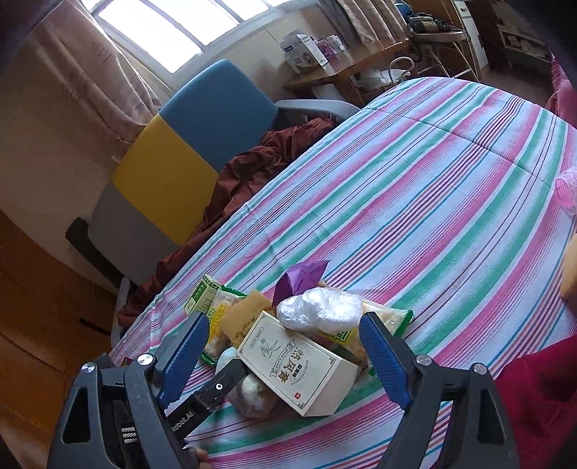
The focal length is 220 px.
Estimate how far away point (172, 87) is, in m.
0.82
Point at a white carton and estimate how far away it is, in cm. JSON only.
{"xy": [311, 378], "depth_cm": 13.8}
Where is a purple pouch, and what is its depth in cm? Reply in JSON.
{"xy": [301, 277], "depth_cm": 20.3}
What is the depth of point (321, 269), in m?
0.22
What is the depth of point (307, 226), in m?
0.30
